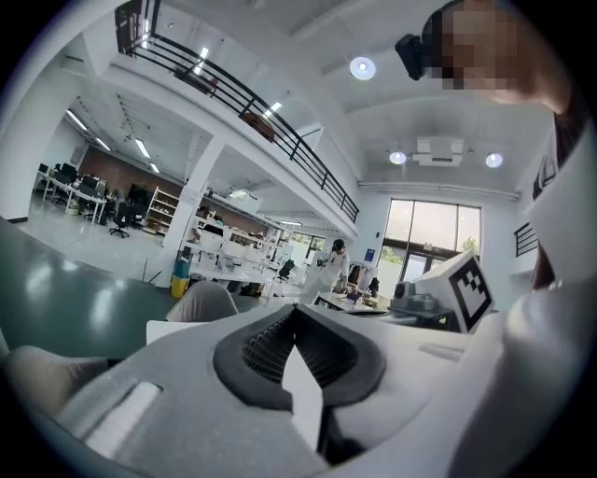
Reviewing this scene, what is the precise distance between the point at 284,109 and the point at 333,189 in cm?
321.0

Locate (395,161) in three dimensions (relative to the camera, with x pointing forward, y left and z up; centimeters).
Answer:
(370.2, -323.9, 246.6)

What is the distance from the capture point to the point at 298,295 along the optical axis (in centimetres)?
444.7

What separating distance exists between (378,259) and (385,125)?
4.622 metres

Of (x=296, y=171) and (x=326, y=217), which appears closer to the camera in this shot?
(x=296, y=171)

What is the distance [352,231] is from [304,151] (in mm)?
3295

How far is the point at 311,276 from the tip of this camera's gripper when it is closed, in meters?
5.576

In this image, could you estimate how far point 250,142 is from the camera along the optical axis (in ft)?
6.802

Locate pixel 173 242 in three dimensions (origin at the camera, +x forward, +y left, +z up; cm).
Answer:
(158.2, 170.2, -7.7)

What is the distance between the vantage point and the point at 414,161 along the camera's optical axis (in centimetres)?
418.7

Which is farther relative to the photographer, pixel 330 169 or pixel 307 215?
pixel 307 215

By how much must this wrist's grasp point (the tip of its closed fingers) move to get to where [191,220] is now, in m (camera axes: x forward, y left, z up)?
(1.659, 1.528, 0.285)

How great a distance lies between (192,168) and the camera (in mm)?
3479

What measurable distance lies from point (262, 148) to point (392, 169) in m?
5.465

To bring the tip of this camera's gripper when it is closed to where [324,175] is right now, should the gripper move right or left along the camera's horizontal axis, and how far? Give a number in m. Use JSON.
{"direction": "right", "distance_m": 0.795}

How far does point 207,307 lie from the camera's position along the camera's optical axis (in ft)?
2.542

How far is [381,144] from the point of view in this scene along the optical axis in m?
4.157

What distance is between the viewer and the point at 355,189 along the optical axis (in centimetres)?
547.4

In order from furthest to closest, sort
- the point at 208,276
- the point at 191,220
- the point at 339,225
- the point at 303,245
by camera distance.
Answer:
the point at 303,245 > the point at 339,225 > the point at 208,276 > the point at 191,220

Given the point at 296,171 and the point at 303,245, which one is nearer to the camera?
the point at 296,171

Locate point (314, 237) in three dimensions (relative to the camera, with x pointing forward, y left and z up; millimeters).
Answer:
(6793, -896, -42)

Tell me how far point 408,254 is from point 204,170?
19.806 feet

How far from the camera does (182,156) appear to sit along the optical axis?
296.0 cm

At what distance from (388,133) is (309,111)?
9.098 ft

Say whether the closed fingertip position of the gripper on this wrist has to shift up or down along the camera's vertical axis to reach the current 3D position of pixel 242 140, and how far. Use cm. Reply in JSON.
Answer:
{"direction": "up", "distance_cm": 164.4}

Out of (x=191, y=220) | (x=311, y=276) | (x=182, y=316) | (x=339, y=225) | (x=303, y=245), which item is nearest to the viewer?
(x=182, y=316)

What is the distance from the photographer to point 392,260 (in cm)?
448.6
